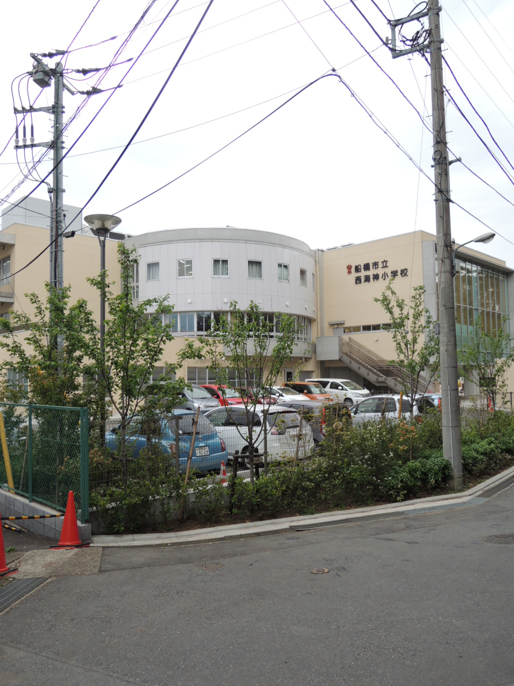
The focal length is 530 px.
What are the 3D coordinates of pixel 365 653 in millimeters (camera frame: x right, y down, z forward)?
(809, 2311, 3916)

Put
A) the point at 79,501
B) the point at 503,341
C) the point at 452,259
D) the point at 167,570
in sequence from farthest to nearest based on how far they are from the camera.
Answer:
the point at 503,341, the point at 452,259, the point at 79,501, the point at 167,570

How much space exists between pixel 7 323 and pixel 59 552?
3780 millimetres

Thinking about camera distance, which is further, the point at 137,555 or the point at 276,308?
the point at 276,308

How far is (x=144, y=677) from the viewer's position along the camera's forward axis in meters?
3.70

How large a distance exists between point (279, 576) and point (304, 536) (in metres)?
1.84

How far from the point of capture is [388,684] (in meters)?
3.53

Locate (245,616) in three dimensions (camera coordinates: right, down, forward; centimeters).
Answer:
(-10, 241, 463)

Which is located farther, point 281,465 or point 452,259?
point 452,259

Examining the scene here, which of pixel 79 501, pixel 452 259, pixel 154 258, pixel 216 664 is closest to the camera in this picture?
pixel 216 664

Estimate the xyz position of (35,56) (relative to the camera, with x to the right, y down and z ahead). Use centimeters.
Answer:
(-529, -682, 1255)

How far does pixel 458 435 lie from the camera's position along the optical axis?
10516mm

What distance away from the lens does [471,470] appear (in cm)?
1155

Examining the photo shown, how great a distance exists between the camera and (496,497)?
10008 millimetres

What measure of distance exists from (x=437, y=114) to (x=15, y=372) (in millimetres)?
9599

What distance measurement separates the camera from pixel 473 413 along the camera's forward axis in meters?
15.3

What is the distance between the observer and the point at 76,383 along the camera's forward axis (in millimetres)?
8703

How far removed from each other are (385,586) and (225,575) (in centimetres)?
172

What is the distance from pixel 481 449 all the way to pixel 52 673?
10.6m

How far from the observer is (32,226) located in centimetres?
3306

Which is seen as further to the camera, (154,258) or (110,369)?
(154,258)

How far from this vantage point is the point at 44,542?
730cm

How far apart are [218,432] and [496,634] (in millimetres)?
6107
